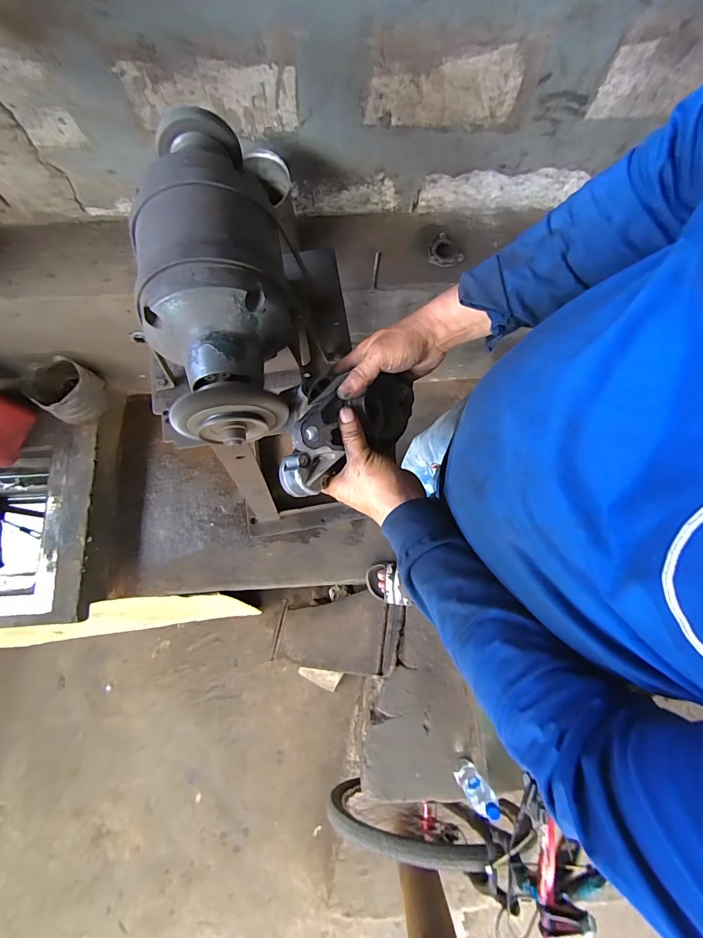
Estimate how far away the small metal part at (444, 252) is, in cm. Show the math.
Edges: (428, 254), (464, 254)
Real size ≈ 8.3 cm
Apparent size = 464 - 428 = 36 px
Focal length ≈ 400 px
Depth = focal length × real size / apparent size = 400 × 8.3 / 36 = 92.2 cm
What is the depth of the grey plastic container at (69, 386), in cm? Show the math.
Edges: (28, 368), (103, 413)
Real size ≈ 25.8 cm
Apparent size = √((103 - 28)² + (413 - 368)²) = 87 px
Depth = focal length × real size / apparent size = 400 × 25.8 / 87 = 118.6 cm
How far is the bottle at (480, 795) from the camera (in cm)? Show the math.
Edges: (458, 768), (498, 821)
Real size ≈ 17.4 cm
Apparent size = √((498 - 458)² + (821 - 768)²) = 66 px
Depth = focal length × real size / apparent size = 400 × 17.4 / 66 = 105.5 cm
